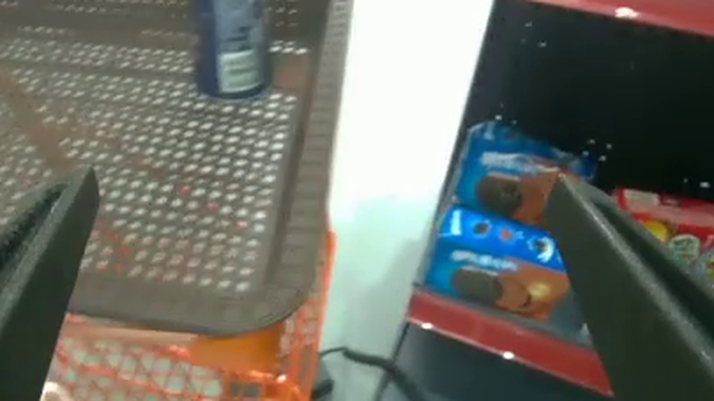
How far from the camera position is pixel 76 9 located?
1.564 ft

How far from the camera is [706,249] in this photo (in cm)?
63.9

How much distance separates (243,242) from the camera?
13.66 inches

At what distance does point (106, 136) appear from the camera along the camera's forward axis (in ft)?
1.312

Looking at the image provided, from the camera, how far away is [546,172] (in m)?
0.660

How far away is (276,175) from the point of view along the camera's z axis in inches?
15.17

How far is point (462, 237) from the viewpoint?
1.940ft

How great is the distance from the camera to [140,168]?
381mm

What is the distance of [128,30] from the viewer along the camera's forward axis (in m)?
0.484
